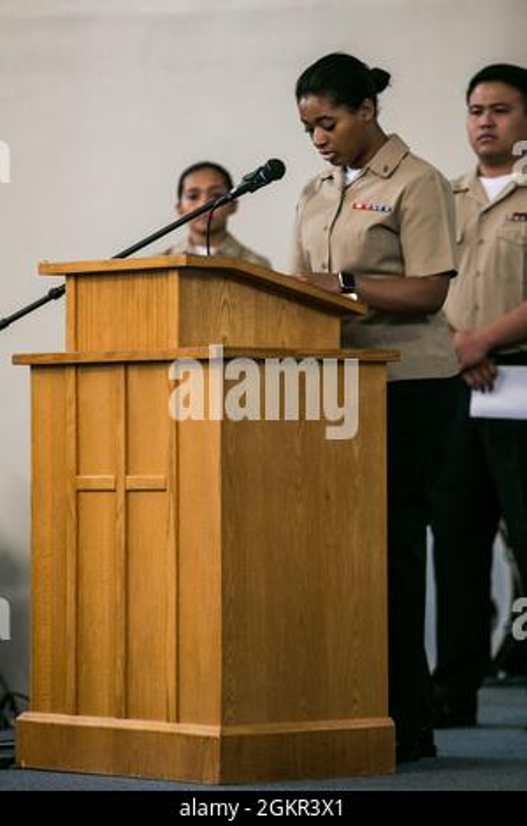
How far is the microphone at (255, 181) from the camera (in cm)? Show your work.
Edges: (230, 191), (285, 165)
Actual size parallel to the image plane ≈ 11.5 cm
Apparent size = √((285 − 230)² + (191 − 165)²) = 61 px
Focal length ≈ 3530 px
Depth = focal length × actual size / apparent size = 3530 × 11.5 / 61 = 665.5 cm
